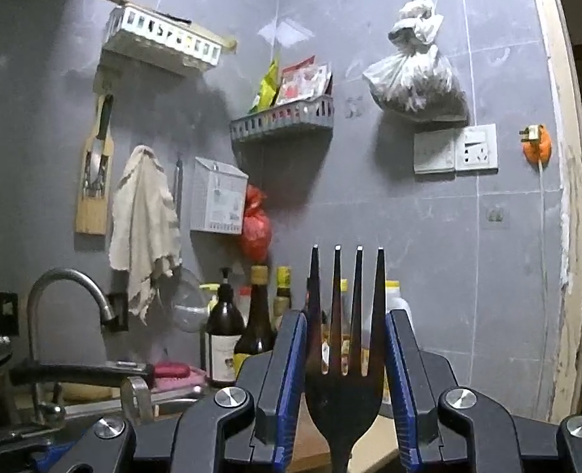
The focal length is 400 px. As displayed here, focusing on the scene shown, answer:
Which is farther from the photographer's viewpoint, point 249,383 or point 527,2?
point 527,2

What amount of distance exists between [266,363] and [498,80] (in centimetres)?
75.6

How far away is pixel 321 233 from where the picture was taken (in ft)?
3.027

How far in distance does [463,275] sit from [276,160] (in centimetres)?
56.4

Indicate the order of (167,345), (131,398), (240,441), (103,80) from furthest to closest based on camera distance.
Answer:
(167,345)
(103,80)
(131,398)
(240,441)

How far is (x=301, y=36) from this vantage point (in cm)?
101.6

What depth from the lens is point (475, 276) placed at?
2.211ft

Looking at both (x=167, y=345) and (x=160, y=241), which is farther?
(x=167, y=345)

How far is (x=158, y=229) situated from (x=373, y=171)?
467mm

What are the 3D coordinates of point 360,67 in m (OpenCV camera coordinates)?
(0.156, -0.394, 0.873)

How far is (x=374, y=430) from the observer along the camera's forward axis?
2.020 ft

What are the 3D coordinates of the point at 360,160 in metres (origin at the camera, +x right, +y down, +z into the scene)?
(0.150, -0.166, 0.861)

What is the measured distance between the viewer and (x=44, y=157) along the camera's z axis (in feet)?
2.175

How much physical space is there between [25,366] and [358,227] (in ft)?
2.240

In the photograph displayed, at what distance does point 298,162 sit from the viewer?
985 millimetres

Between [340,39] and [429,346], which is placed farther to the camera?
[340,39]

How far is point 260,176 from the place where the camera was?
1065 millimetres

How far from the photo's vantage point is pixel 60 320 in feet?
2.268

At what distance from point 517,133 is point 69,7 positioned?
3.082 ft

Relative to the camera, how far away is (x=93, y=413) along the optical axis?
608mm

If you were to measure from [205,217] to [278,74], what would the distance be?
410 mm

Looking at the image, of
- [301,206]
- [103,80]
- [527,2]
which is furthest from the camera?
[301,206]

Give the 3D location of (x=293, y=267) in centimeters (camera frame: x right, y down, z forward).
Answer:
(0.6, 7.6, 97.1)
